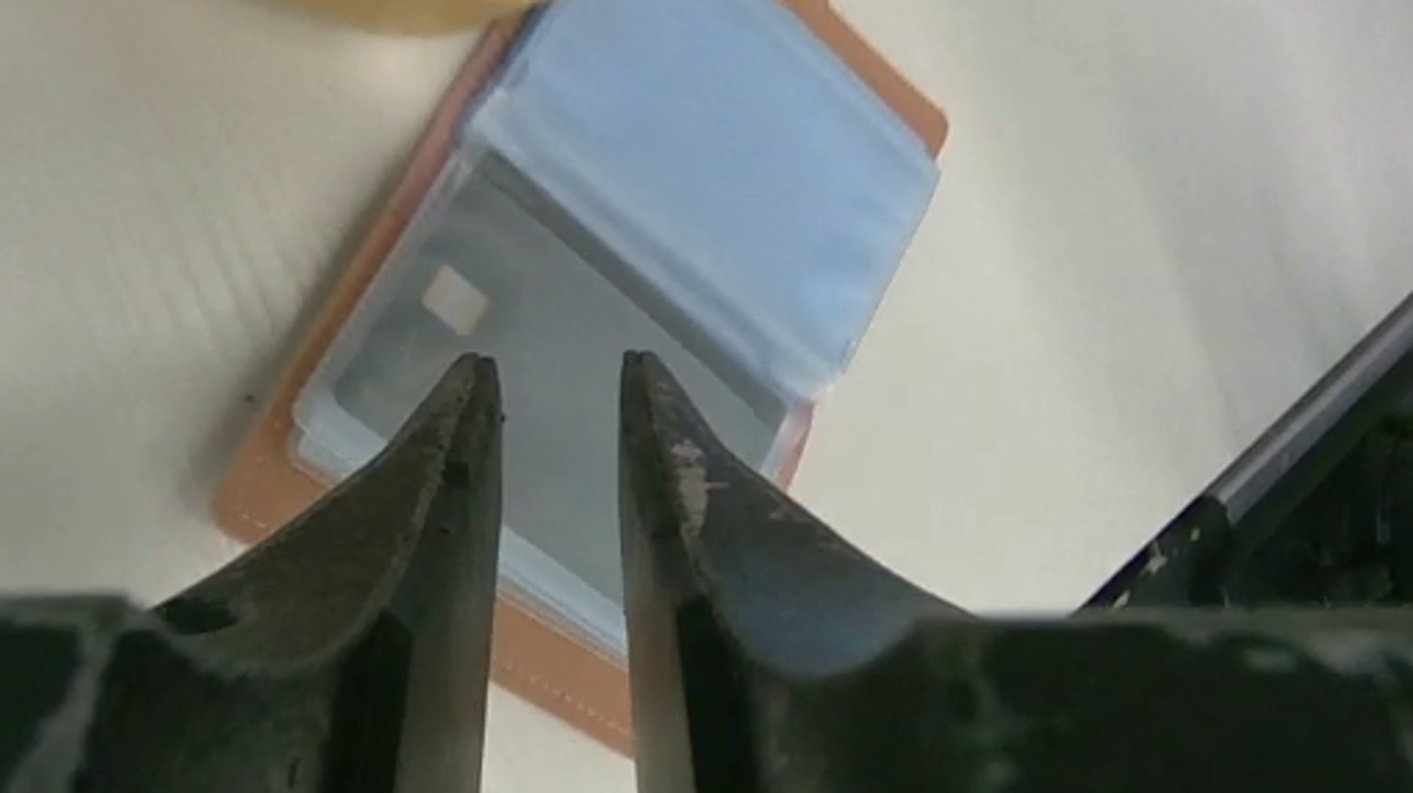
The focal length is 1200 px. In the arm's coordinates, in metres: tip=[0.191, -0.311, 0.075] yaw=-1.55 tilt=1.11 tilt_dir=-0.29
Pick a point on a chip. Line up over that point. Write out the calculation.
Chip: at (450, 300)
Going straight down, the gripper lands at: (359, 391)
Error right in the image ≈ 0.016 m
Error up in the image ≈ 0.017 m
Image right, in the arm's axes = (cos(yaw), sin(yaw)) = (cos(-1.55), sin(-1.55)) = (0.021, -1.000)
Image up, in the arm's axes = (-sin(yaw), cos(yaw)) = (1.000, 0.021)
Move = error right × image right + error up × image up = 0.016 × (0.021, -1.000) + 0.017 × (1.000, 0.021) = (0.017, -0.016) m
Target = tip + move = (0.191, -0.311) + (0.017, -0.016) = (0.208, -0.327) m
Length of the move = √(0.017² + (-0.016)²) = 0.023 m
Lined up already (within 0.02 m)? 0.023 ≥ 0.02, so no
